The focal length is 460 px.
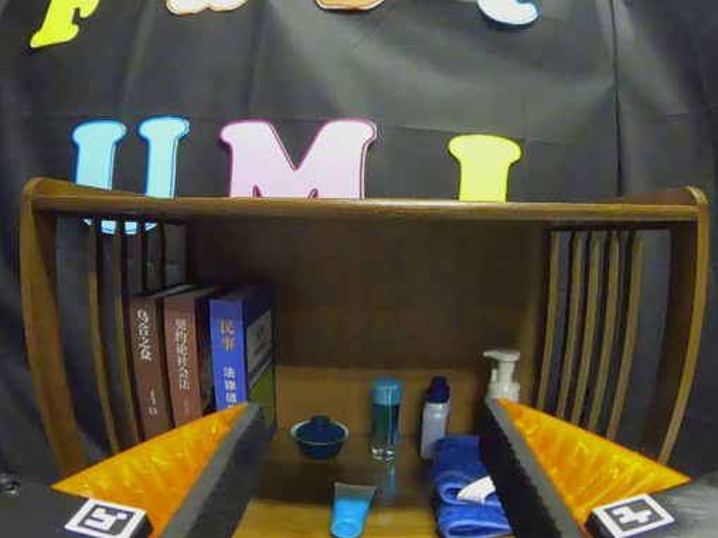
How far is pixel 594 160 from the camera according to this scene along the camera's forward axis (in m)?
0.969

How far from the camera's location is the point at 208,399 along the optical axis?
0.535 m

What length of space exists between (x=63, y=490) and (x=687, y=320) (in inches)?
15.41

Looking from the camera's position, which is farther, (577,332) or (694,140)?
(694,140)

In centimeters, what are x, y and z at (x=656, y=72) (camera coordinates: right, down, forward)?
(73.9, -53.6, 87.3)

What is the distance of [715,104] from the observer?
0.716m

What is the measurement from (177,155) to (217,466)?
1.042 meters

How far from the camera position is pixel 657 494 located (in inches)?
2.69

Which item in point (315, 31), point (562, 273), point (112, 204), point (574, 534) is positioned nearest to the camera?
point (574, 534)

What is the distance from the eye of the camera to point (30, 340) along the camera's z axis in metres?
0.318

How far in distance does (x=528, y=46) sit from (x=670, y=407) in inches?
40.36

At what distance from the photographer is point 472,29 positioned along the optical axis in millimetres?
971

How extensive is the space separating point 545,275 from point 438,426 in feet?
0.976

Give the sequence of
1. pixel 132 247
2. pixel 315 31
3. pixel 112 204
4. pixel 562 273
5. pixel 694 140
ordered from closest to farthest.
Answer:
pixel 112 204 < pixel 132 247 < pixel 562 273 < pixel 694 140 < pixel 315 31

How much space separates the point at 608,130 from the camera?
3.153 feet

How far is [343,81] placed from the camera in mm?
984

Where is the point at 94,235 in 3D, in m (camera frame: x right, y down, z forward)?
(-0.277, -0.033, 0.428)

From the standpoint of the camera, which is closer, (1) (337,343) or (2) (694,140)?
(1) (337,343)

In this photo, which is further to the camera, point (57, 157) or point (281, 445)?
point (57, 157)

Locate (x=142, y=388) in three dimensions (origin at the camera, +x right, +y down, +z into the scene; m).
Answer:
(-0.260, 0.171, 0.502)

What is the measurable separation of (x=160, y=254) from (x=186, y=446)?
1.705ft

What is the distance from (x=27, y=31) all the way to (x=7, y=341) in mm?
1061

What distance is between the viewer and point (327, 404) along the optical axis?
695 millimetres
